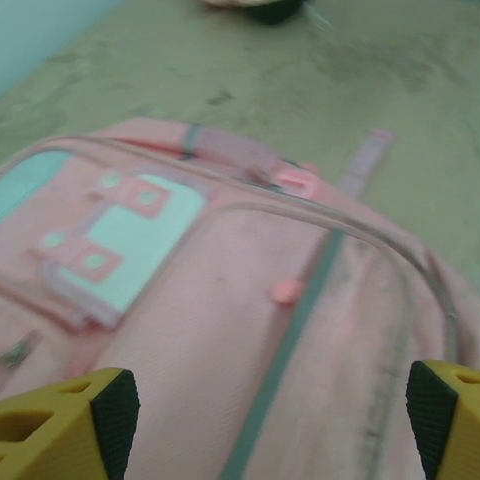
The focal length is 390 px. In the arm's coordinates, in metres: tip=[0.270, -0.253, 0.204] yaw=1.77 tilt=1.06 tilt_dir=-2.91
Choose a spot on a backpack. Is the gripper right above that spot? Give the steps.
Backpack: pixel (249, 330)
Where the gripper would land: (290, 443)
Offset right in the image ≈ -0.021 m
Offset up in the image ≈ 0.054 m
Image right, in the arm's axes = (cos(yaw), sin(yaw)) = (cos(1.77), sin(1.77)) = (-0.198, 0.980)
Image up, in the arm's axes = (-sin(yaw), cos(yaw)) = (-0.980, -0.198)
Move = offset right · image right + offset up · image up = -0.021 · (-0.198, 0.980) + 0.054 · (-0.980, -0.198) = (-0.049, -0.031) m
Goal = tip + move = (0.270, -0.253) + (-0.049, -0.031) = (0.221, -0.284) m
Length of the move = √((-0.049)² + (-0.031)²) = 0.058 m
Lined up (within 0.02 m)? 0.058 ≥ 0.02, so no
